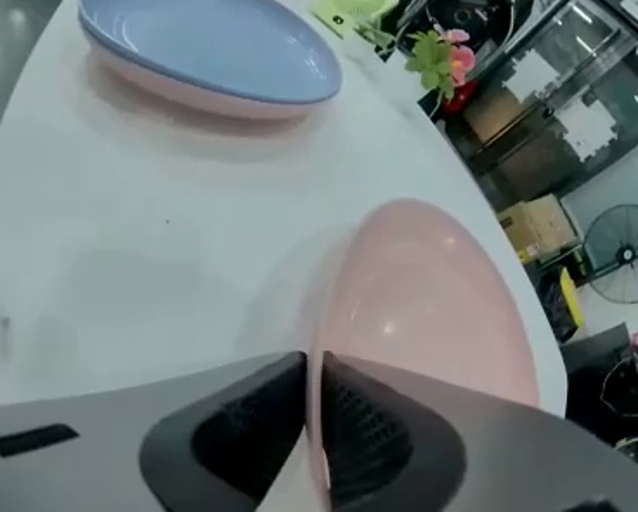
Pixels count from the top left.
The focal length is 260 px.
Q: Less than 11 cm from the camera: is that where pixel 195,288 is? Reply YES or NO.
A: NO
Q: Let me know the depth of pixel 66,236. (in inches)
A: 4.9 in
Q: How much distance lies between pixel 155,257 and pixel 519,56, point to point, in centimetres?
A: 406.8 cm
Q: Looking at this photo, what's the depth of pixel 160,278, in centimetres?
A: 14.8 cm
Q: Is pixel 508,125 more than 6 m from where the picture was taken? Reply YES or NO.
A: NO
